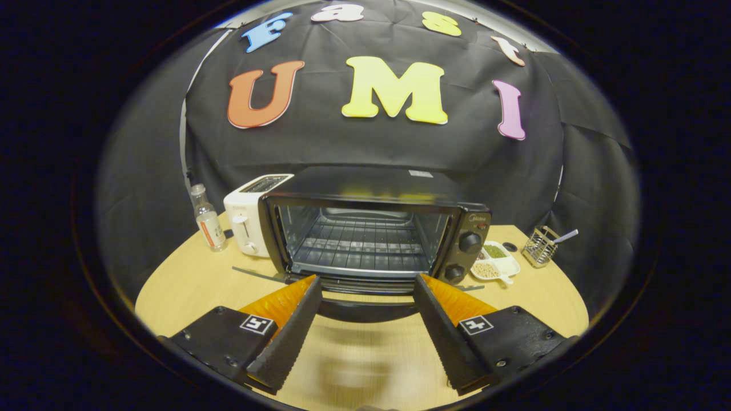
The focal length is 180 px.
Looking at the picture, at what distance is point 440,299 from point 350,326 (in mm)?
210

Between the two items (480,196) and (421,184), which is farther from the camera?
(480,196)

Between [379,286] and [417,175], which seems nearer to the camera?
[379,286]

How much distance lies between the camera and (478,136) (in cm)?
53.7

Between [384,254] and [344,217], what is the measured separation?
174 millimetres

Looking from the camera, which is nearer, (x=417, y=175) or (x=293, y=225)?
(x=293, y=225)

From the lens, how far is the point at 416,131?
0.549 m

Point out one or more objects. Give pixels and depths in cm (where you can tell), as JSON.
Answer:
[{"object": "striped stick", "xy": [566, 237]}, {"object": "white slot toaster", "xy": [246, 217], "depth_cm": 31.5}, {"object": "orange label", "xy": [208, 220]}, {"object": "wire rack", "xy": [360, 248]}, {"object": "black toaster oven", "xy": [371, 228], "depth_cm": 45.0}, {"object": "round pale wooden table", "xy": [188, 279]}]

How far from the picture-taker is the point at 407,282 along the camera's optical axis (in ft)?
0.985

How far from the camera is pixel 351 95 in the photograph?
1.636 feet

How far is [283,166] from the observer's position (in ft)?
1.841

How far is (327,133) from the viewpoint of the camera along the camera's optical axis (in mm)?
542

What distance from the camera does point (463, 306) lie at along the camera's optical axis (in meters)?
0.087

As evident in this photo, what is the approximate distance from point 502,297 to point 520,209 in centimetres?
60.6

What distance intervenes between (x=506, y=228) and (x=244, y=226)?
802 millimetres

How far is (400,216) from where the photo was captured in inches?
19.65

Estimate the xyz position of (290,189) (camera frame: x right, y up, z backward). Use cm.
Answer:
(-12.3, 3.4, -26.3)

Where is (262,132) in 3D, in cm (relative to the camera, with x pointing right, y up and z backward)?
(-37.7, 30.5, -50.4)
